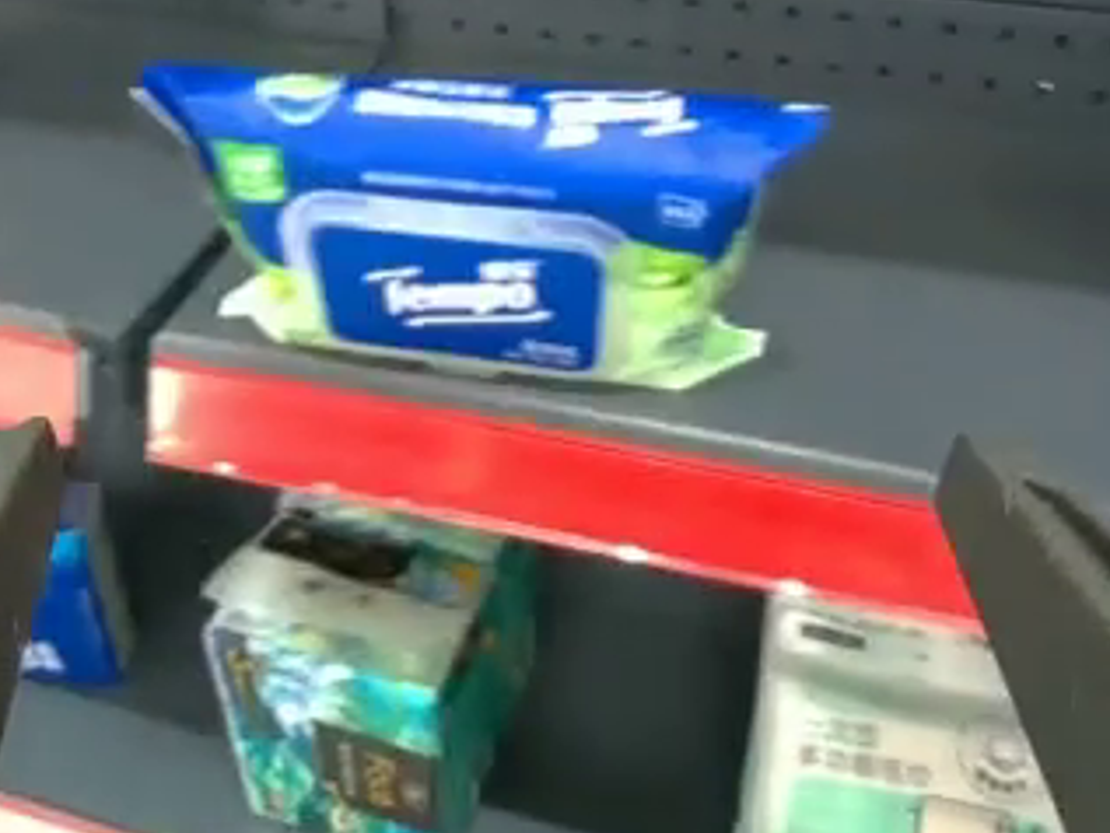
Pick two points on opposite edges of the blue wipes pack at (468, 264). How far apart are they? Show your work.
Physical size ≈ 9.0 cm
Opposite edges: (461, 368), (483, 82)
Size in the image = √((483 - 461)² + (368 - 82)²) = 287 px
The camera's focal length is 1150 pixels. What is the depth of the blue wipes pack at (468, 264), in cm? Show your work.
Distance from the camera = focal length × physical size / size in the image = 1150 × 9.0 / 287 = 36.1 cm
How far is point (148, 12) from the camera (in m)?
0.614
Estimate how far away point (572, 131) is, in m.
0.321
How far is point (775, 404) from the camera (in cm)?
37.8
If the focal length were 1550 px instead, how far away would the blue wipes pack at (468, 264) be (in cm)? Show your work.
Distance from the camera = focal length × physical size / size in the image = 1550 × 9.0 / 287 = 48.6 cm
